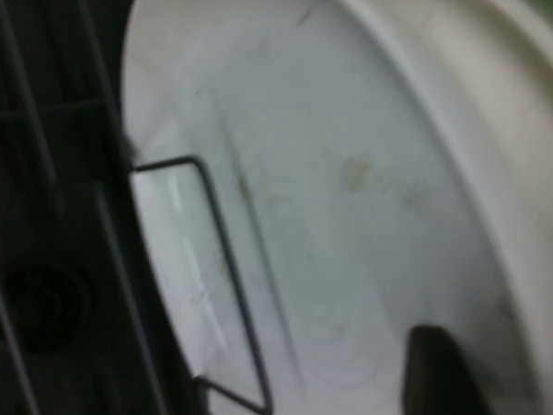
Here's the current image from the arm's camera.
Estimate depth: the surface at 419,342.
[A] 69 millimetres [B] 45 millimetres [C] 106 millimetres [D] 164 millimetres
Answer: [C] 106 millimetres
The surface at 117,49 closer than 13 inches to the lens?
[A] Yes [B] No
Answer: [A] Yes
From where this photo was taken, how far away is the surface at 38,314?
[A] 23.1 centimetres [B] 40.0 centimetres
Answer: [A] 23.1 centimetres
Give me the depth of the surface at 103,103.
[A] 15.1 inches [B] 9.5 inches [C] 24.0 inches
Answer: [B] 9.5 inches
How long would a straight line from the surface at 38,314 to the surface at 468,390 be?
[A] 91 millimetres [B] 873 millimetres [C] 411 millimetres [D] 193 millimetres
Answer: [D] 193 millimetres
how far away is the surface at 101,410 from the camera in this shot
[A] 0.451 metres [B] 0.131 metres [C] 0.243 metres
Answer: [C] 0.243 metres
